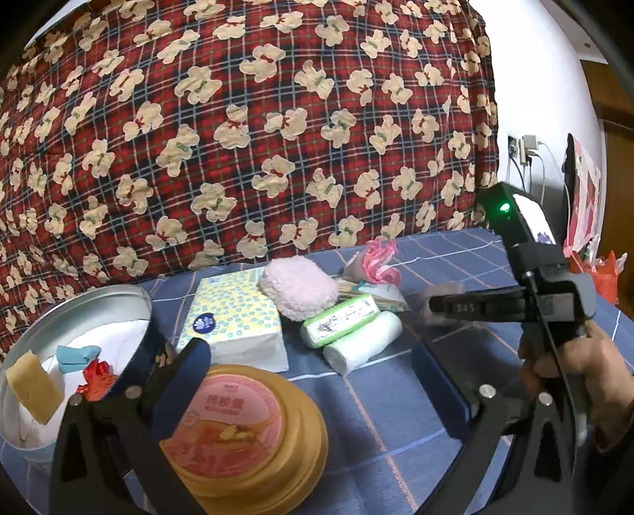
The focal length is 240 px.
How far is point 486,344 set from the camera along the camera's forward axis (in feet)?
0.67

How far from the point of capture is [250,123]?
0.33m

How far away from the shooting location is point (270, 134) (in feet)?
1.15

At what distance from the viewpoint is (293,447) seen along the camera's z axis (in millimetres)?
99

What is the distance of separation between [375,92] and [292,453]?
1.745ft

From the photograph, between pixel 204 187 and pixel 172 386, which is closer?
pixel 172 386

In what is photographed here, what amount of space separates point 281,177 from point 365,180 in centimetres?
16.8

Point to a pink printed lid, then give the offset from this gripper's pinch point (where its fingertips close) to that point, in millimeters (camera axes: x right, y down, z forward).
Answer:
(238, 432), offset (-38, 52, -25)

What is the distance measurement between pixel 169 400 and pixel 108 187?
1.350 ft

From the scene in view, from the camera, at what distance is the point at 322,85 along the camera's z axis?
33.3cm

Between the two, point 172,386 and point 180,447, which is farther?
point 180,447

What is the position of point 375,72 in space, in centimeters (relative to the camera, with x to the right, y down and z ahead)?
(12.7, -38.6, 33.9)

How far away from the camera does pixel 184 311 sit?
302 millimetres

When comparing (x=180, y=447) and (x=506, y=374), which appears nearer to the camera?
(x=180, y=447)

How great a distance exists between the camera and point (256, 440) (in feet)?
0.33

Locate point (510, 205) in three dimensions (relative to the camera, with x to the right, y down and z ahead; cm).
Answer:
(13.8, -4.5, 12.0)

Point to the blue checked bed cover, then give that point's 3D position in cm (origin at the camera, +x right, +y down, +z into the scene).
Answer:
(396, 400), at (7.0, 10.5, 16.8)

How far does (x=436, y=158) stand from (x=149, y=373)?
60.5 centimetres

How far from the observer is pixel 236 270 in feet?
1.34
